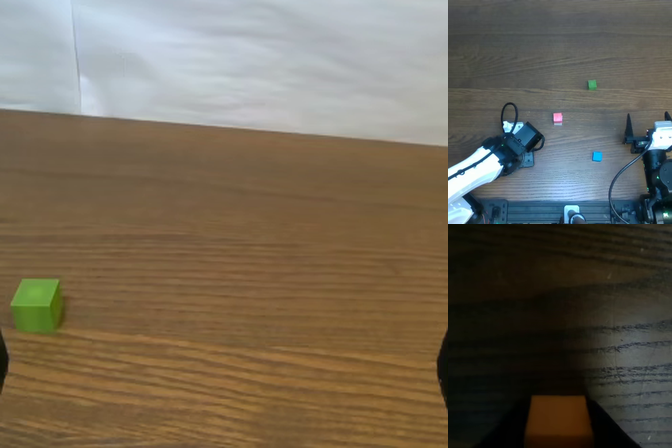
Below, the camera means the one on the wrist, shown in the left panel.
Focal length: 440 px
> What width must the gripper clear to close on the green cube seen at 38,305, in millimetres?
About 33 mm
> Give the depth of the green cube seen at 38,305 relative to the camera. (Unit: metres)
About 0.299 m
